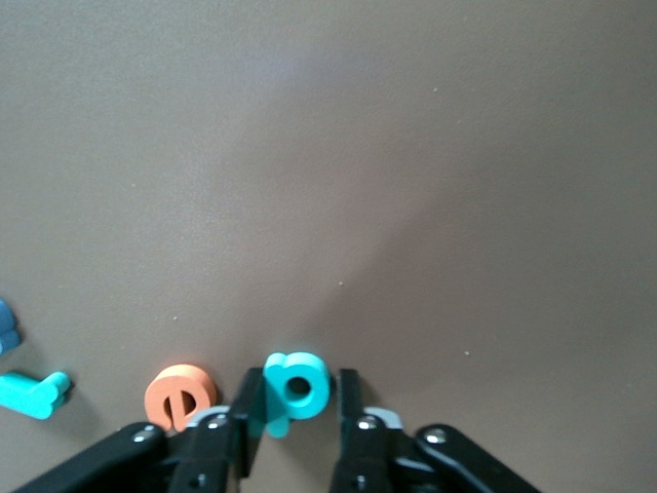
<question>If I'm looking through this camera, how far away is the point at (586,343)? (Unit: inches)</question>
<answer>6.1 inches</answer>
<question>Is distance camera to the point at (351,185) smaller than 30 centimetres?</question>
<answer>yes</answer>
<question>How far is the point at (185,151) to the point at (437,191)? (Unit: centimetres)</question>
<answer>9.1 centimetres</answer>
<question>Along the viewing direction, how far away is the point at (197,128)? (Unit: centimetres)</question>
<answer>13.9 centimetres</answer>
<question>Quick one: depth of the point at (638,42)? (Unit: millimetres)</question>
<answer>135 millimetres</answer>
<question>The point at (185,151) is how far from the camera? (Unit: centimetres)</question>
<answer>14.1 centimetres</answer>
